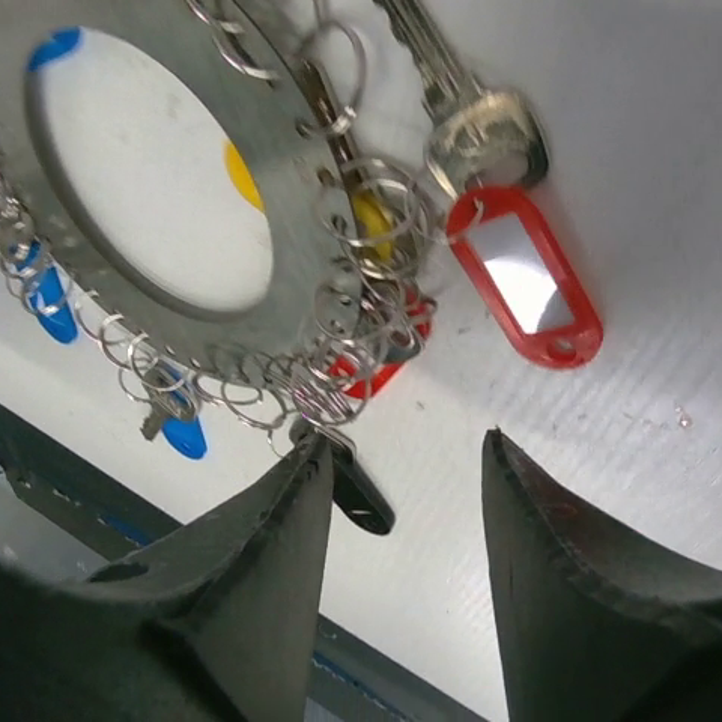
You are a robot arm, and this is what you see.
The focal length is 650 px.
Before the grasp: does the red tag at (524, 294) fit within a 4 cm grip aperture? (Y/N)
Y
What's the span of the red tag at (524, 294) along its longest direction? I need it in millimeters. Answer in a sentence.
At its longest, the red tag at (524, 294) measures roughly 47 mm.
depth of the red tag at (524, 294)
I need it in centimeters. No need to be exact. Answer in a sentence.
The red tag at (524, 294) is at a depth of 15 cm.
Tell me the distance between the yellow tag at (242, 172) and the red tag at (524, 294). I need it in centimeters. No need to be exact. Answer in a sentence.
The direct distance between the yellow tag at (242, 172) and the red tag at (524, 294) works out to 8 cm.
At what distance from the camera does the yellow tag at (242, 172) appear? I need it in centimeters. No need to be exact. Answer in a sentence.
The estimated depth of the yellow tag at (242, 172) from the camera is 17 cm.
